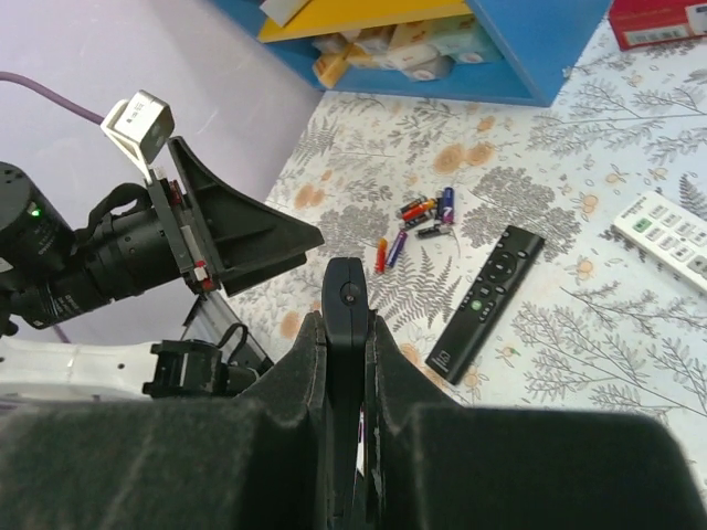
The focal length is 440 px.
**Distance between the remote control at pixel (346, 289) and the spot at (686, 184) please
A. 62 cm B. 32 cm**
B

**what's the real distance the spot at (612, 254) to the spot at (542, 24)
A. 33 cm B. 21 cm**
B

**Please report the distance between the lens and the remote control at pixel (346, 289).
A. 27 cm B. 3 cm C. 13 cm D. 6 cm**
C

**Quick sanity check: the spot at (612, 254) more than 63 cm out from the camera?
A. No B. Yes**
A

